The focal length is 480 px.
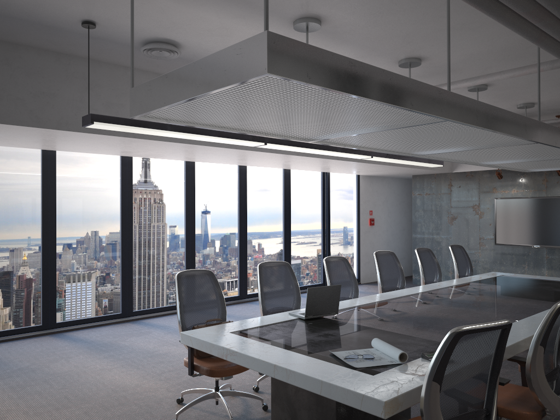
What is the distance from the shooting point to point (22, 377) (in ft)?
16.3

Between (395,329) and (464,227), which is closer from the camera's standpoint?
(395,329)

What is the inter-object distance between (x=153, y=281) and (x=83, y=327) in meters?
1.29

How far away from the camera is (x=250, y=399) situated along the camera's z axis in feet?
14.3

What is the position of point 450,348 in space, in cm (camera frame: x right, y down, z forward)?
(78, 63, 221)

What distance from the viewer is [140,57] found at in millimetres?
5225

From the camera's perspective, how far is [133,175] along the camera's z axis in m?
7.67

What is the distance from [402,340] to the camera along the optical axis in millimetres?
3501

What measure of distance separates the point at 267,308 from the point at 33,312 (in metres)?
3.76

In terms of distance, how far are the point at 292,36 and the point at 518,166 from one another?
13.4 ft

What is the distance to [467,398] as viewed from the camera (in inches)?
96.1

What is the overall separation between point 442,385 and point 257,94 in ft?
5.76

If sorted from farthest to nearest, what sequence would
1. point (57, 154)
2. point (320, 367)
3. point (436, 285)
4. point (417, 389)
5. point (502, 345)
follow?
point (57, 154), point (436, 285), point (320, 367), point (417, 389), point (502, 345)

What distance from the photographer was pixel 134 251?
25.2ft

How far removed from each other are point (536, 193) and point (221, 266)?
616 centimetres

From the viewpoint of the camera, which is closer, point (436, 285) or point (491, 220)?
point (436, 285)

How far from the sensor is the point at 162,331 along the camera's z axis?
686 centimetres

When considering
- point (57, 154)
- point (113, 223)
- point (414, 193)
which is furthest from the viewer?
point (414, 193)

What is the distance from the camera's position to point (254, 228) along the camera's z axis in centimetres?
933

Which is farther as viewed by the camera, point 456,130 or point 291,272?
point 291,272

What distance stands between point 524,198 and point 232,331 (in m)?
7.66

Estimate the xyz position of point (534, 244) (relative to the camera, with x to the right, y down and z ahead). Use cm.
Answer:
(484, 65, 922)

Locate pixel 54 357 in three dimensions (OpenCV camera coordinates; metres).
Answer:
(-2.62, 1.72, 5.65)
